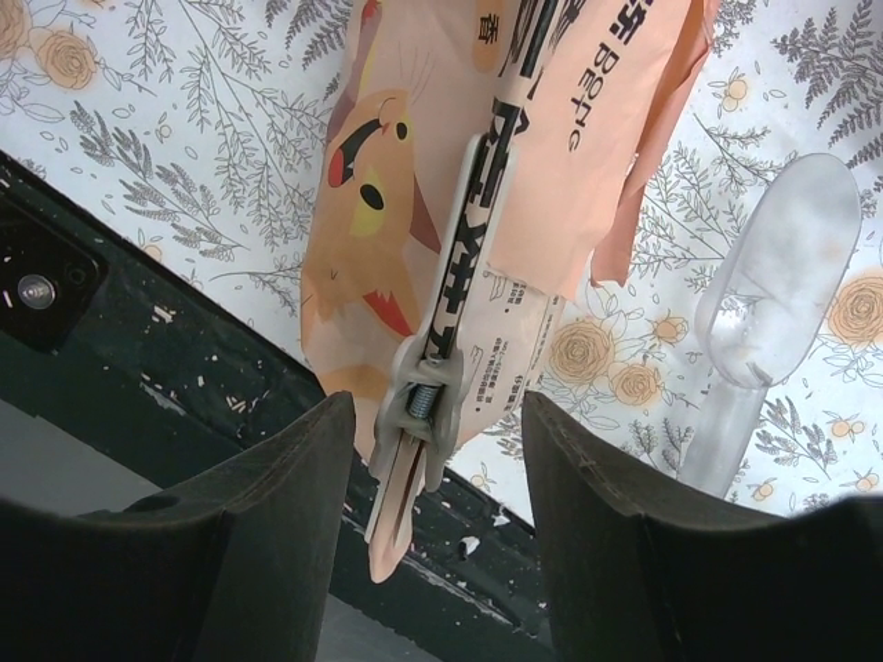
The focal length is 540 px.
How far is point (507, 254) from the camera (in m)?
0.187
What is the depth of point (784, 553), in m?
0.043
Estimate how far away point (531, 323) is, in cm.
22.1
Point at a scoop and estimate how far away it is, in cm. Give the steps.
Pixel: (765, 304)
Opposite edges: (698, 422), (845, 167)
Apparent size = sqrt((845 - 698)^2 + (422 - 167)^2) = 294 px
Real size: about 16.3 cm
Distance = focal length * real size / apparent size = 540 * 16.3 / 294 = 29.9 cm
